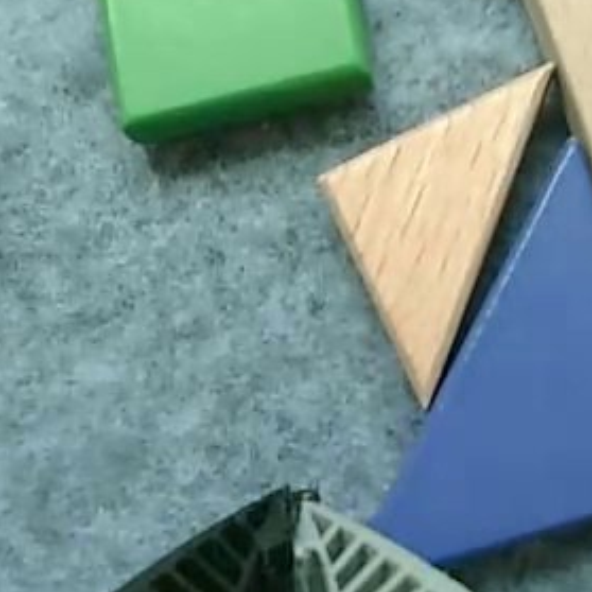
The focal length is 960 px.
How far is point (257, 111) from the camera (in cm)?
13.2
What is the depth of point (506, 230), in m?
0.130
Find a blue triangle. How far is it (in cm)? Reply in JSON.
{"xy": [552, 429], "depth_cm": 12.0}
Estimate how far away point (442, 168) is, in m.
0.125
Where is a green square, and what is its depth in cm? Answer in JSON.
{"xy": [232, 7], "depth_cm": 12.9}
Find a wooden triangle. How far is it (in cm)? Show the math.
Position in the image: (416, 202)
Edges: (323, 175), (491, 237)
Span in the image = √((491 - 323)² + (237 - 175)²) = 179 px
Real span ≈ 2.3 cm
Depth = focal length · real span / span in the image = 960 · 2.3 / 179 = 12.3 cm
